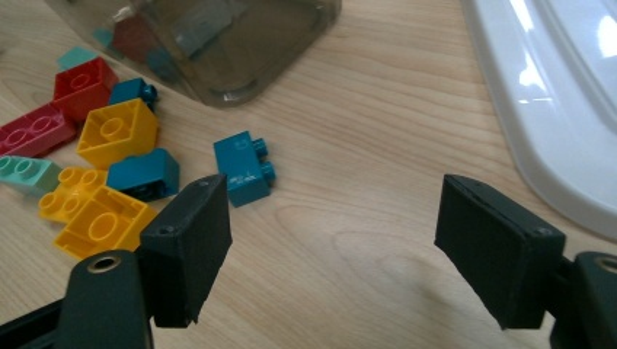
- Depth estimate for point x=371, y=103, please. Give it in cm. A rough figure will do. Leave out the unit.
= 17
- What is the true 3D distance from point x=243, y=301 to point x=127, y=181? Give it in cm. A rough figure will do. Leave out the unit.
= 8
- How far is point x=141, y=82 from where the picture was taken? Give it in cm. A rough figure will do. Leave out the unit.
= 20
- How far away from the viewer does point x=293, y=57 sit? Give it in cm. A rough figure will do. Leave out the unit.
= 20
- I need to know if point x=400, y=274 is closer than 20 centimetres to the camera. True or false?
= True.
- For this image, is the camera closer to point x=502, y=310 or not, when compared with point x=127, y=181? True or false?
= True.
